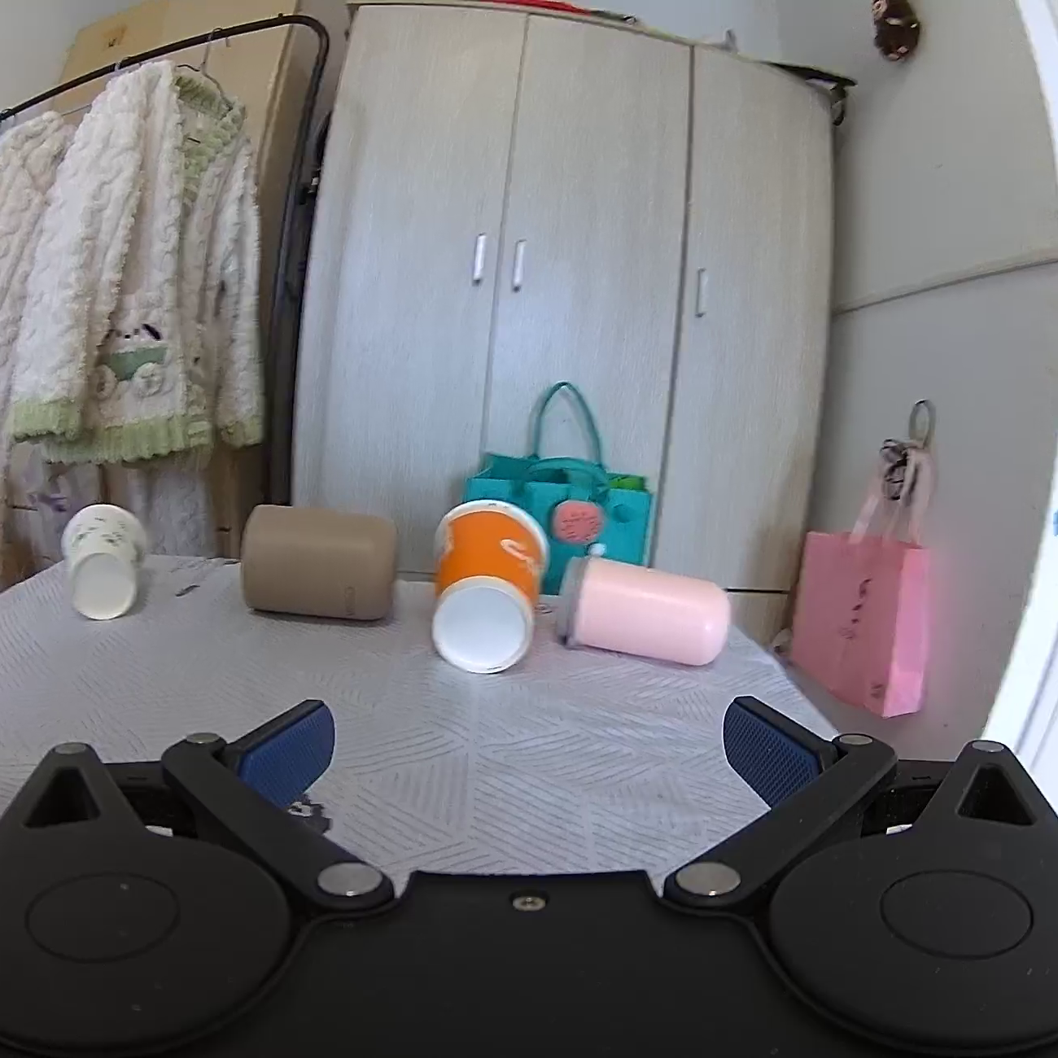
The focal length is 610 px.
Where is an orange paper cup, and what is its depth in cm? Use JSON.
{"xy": [489, 587], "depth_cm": 35.4}
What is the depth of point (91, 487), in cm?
109.6
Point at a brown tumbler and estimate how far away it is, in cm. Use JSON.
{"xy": [318, 562], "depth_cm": 38.8}
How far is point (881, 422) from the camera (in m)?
0.983
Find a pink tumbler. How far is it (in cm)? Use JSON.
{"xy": [646, 603], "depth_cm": 40.0}
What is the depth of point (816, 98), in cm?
95.8
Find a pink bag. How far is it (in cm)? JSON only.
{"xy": [866, 627], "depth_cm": 87.1}
